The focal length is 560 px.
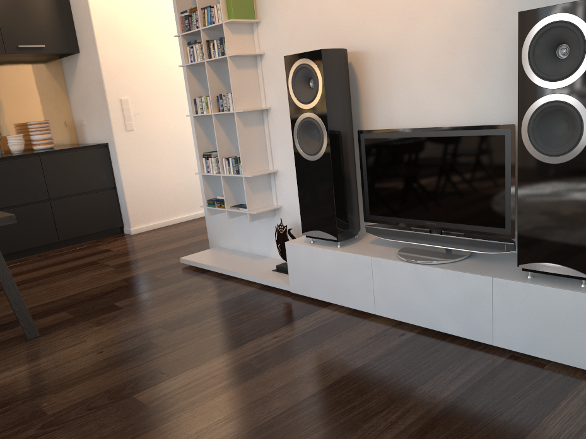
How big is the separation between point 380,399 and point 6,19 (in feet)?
15.4

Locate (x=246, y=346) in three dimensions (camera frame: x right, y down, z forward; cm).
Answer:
(-22, 61, 264)

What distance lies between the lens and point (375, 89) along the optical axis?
9.66 feet

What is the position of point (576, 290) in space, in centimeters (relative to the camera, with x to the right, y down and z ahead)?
(105, 26, 203)

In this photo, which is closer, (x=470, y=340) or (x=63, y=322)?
(x=470, y=340)

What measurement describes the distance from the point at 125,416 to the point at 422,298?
1.37m

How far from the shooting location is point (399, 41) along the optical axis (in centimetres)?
278

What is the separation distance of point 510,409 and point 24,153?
177 inches

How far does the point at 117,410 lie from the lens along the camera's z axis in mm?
2177

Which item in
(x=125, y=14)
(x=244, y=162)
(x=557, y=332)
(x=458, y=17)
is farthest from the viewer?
(x=125, y=14)

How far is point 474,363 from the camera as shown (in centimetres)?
223

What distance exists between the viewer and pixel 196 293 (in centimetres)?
349

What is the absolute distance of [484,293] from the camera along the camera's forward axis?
7.56 ft

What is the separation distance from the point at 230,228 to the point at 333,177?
154 cm

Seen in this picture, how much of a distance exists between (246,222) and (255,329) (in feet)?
4.38

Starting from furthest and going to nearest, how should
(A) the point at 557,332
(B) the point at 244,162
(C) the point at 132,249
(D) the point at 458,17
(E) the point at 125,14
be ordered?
(E) the point at 125,14 → (C) the point at 132,249 → (B) the point at 244,162 → (D) the point at 458,17 → (A) the point at 557,332

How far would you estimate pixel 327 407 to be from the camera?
6.65 ft

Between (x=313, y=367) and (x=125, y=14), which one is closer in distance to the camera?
(x=313, y=367)

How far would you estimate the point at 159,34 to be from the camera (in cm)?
553

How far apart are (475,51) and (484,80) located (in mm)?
134

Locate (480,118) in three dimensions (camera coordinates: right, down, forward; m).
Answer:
(0.85, -0.46, 2.54)

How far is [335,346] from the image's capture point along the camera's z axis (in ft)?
8.30
